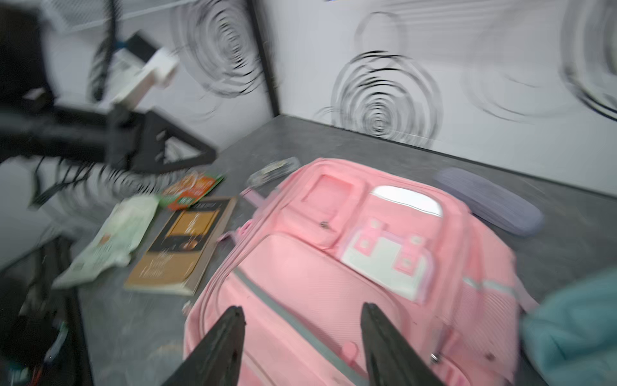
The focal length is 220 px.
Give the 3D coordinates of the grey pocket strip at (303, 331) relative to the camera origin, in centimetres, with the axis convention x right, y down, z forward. (0.2, 14.8, 24.3)
